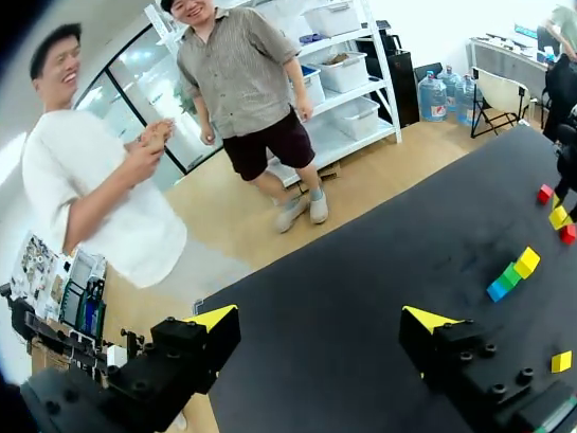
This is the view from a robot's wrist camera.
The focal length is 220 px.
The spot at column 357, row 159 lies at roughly 1.7 metres from the camera.
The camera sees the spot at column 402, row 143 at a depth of 1.6 metres.
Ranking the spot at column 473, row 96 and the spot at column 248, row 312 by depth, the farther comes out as the spot at column 473, row 96.
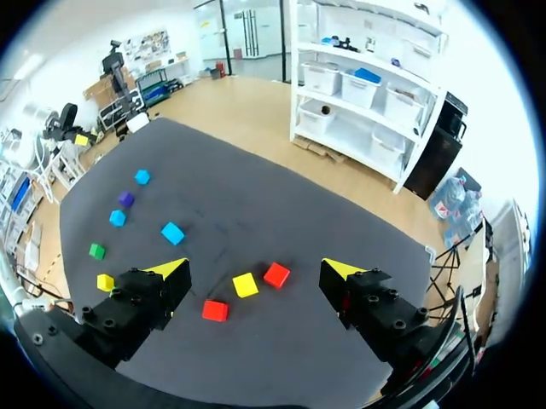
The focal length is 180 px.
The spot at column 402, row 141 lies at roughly 1.1 metres from the camera.
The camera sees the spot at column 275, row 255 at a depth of 0.3 metres.
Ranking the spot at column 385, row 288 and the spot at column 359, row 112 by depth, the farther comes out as the spot at column 359, row 112.
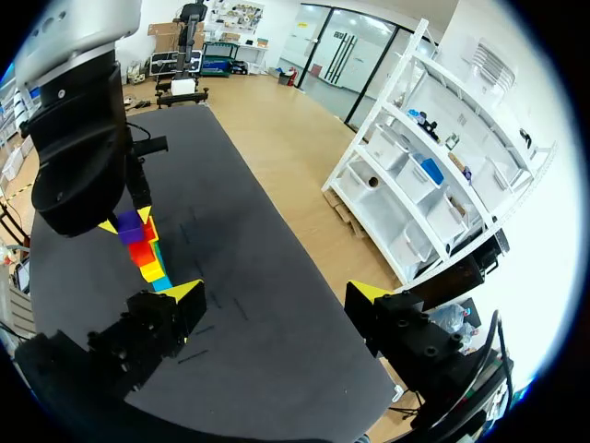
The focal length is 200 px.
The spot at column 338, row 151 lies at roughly 2.3 metres from the camera.
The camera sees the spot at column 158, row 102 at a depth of 1.6 metres.
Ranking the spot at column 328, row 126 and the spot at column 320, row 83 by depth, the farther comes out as the spot at column 320, row 83.
